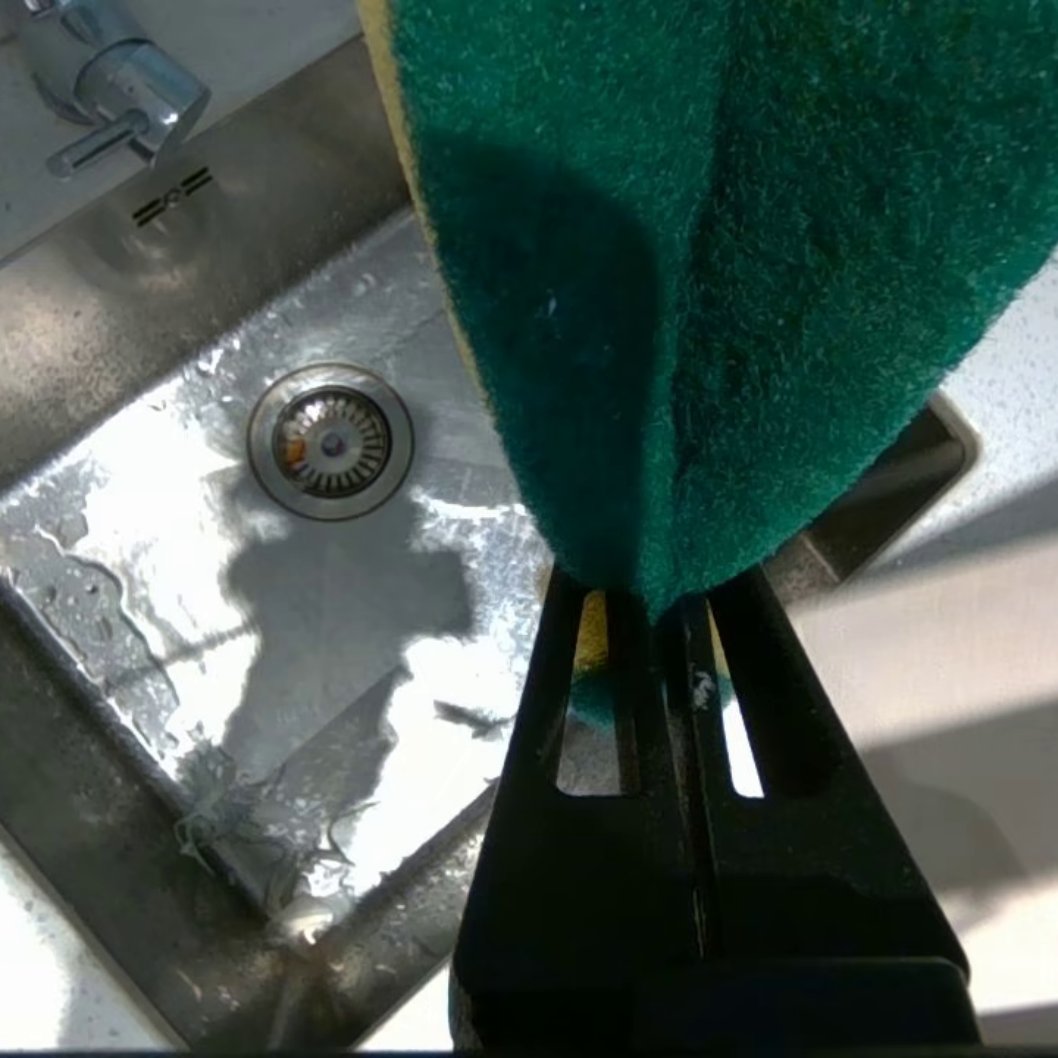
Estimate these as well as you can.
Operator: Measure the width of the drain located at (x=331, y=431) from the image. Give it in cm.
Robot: Just about 11.8cm.
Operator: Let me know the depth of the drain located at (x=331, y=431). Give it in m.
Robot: About 0.713m.
